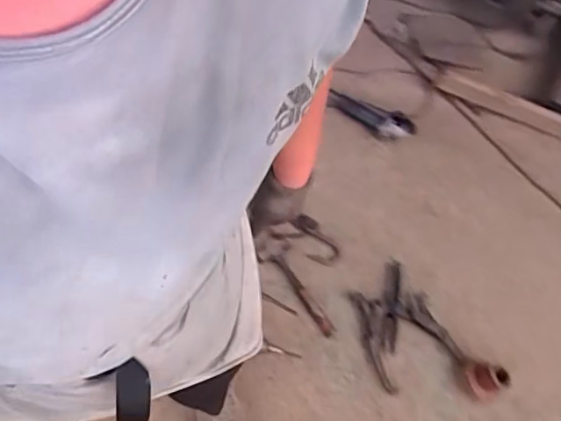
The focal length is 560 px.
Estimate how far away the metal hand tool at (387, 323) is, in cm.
161.6
